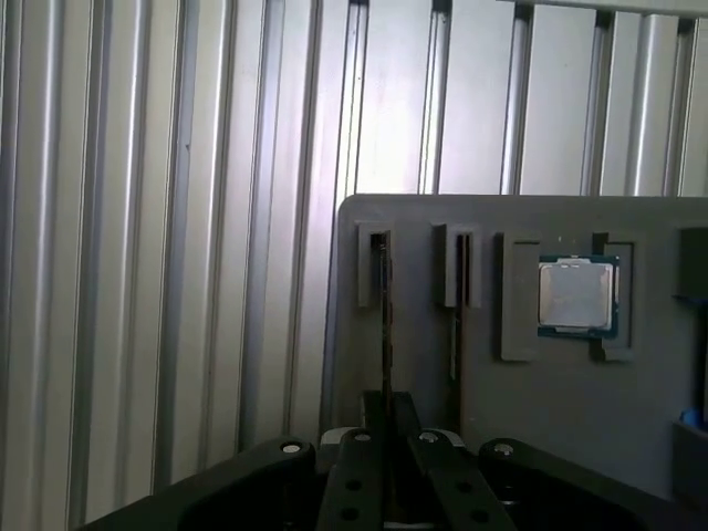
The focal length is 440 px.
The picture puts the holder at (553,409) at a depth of 204 mm.
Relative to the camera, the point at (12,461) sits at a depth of 206 mm.
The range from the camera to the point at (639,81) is 205 mm.
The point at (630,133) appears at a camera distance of 205 mm.
